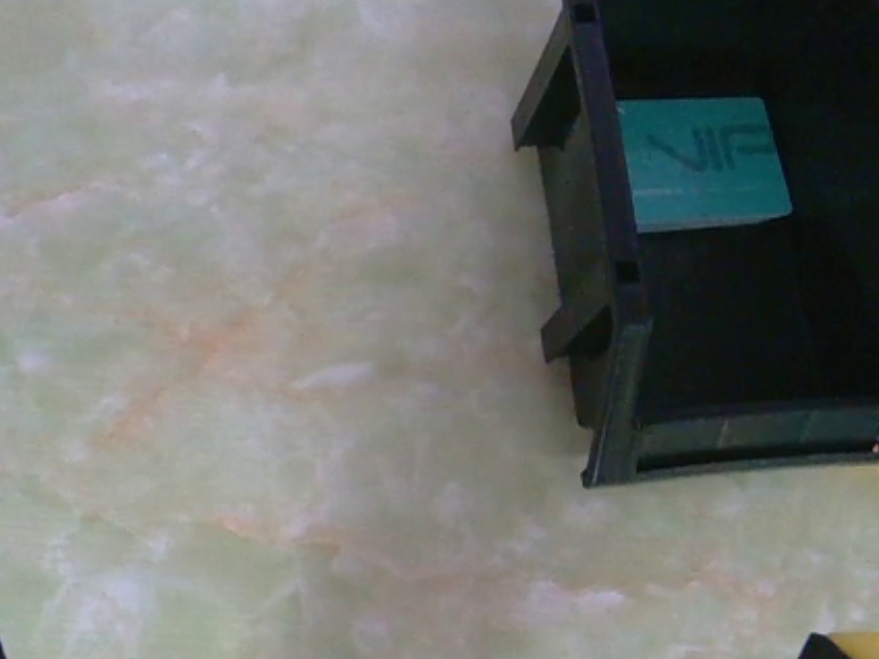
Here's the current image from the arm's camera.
Prompt: In image terms, is the needed movement of the teal card to the left or to the right to align it with the gripper?
Response: left

Prompt: If the black bin at (724, 204) were moved to the right, would it end up farther from the gripper? (Y/N)
Response: Y

